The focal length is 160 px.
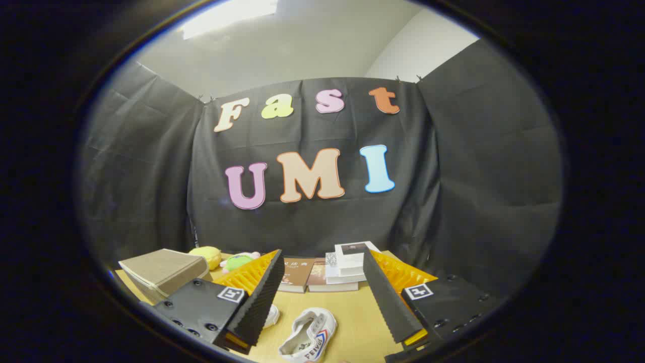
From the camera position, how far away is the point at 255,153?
98.6 cm

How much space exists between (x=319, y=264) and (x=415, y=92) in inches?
58.86

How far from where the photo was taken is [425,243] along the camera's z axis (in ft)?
2.885

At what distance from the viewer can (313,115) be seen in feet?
3.315

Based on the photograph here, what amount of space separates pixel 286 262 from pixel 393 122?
114.3 centimetres

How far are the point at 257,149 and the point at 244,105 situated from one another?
0.507 metres

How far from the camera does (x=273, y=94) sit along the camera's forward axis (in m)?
1.047

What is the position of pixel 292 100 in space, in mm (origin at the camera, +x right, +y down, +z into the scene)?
(-253, -734, 1031)

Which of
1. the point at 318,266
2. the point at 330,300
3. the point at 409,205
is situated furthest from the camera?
the point at 409,205

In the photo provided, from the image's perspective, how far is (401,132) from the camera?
38.43 inches

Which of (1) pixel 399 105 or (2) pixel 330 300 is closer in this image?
(2) pixel 330 300

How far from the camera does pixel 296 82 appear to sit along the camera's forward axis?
105.4cm

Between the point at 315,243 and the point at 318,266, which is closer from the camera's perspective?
the point at 318,266

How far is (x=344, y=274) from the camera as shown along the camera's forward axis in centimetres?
45.7

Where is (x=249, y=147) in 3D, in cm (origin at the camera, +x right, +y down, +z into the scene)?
(-51.5, -30.5, 99.3)

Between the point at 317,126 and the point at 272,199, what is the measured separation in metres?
0.597

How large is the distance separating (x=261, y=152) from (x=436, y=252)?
4.576ft

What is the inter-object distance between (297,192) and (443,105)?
1.194 meters

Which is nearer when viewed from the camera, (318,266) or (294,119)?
(318,266)

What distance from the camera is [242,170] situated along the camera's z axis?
3.195 feet

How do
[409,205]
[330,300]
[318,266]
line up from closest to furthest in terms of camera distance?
[330,300], [318,266], [409,205]

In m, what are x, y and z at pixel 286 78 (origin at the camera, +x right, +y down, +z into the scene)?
(-0.358, -1.111, 1.133)

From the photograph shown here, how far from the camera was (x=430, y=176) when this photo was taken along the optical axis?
0.890 metres
